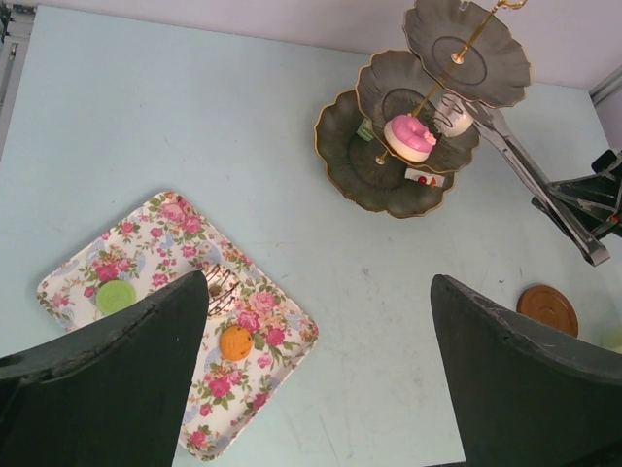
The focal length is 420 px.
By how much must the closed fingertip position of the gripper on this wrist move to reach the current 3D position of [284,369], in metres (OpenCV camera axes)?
(-0.036, 0.157, 0.392)

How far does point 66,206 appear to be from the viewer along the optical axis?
1.822 ft

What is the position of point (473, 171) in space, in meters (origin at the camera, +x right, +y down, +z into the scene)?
(0.297, -0.113, 0.753)

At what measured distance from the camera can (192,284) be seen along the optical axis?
135mm

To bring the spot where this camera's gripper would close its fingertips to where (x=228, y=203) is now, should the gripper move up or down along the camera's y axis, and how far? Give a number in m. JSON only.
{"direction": "up", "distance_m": 0.061}

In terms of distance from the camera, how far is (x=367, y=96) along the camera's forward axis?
1.879 feet

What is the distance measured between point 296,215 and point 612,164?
427mm

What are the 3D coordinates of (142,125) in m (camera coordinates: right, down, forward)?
(-0.251, -0.161, 0.626)

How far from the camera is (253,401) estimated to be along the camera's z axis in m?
0.518

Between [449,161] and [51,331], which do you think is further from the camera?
[449,161]

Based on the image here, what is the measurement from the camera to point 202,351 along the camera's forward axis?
1.723ft

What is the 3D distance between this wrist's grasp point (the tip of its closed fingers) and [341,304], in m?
0.457

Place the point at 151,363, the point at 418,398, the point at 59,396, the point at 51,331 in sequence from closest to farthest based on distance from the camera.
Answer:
the point at 59,396 → the point at 151,363 → the point at 51,331 → the point at 418,398

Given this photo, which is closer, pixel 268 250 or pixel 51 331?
pixel 51 331

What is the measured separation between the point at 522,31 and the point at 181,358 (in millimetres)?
884

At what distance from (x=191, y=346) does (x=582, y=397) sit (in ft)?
0.352

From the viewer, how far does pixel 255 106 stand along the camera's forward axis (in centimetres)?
68.8

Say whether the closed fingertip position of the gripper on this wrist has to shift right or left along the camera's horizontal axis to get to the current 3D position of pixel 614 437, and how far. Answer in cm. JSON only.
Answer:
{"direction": "right", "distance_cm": 4.0}

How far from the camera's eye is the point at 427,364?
1.947 feet

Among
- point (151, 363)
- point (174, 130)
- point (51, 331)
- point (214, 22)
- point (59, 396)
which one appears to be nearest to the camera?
point (59, 396)

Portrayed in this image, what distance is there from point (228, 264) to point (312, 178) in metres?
0.193

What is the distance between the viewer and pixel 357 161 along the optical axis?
2.264 feet

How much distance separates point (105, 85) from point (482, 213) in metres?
0.646

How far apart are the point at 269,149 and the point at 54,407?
619 millimetres

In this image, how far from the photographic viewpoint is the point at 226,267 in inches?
22.60

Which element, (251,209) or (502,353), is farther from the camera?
(251,209)

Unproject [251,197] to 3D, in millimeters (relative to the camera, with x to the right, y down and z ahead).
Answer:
(-88, -53, 625)
